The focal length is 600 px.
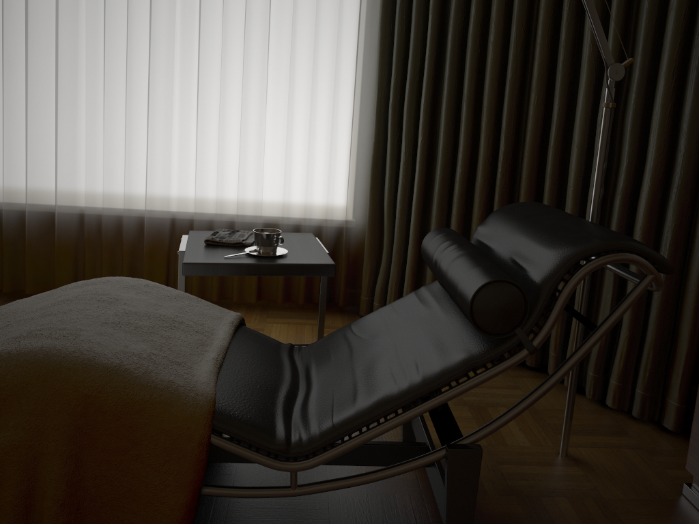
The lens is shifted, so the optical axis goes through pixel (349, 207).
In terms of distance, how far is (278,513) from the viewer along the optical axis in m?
1.54

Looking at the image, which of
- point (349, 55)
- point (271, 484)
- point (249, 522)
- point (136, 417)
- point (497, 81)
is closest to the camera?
point (136, 417)

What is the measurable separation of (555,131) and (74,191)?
2234 millimetres

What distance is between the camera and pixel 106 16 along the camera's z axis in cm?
282

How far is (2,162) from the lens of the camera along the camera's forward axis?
115 inches

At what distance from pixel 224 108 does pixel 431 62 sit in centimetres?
102

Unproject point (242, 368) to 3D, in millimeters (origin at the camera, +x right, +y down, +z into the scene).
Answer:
(-267, 403, 1508)

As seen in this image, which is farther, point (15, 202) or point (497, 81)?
point (15, 202)

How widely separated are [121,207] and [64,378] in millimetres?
1916

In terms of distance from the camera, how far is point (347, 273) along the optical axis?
3.08 metres

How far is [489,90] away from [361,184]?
0.84m

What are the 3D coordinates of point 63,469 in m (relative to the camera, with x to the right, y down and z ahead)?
(-0.56, 0.52, 1.18)

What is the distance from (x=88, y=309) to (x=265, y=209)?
163 cm

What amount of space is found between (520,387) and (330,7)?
1.92 metres

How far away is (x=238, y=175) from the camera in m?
2.97

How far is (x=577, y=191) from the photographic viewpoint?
7.60 feet

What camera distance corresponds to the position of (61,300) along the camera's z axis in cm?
153

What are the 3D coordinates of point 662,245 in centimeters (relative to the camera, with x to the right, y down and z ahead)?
(108, 13, 208)

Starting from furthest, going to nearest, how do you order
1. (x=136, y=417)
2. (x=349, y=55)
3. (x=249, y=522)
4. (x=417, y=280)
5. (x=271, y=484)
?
(x=349, y=55) → (x=417, y=280) → (x=271, y=484) → (x=249, y=522) → (x=136, y=417)

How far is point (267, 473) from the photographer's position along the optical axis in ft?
5.58

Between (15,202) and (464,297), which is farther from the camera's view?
(15,202)

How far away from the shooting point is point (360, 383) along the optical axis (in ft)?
4.64

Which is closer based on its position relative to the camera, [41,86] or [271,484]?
[271,484]
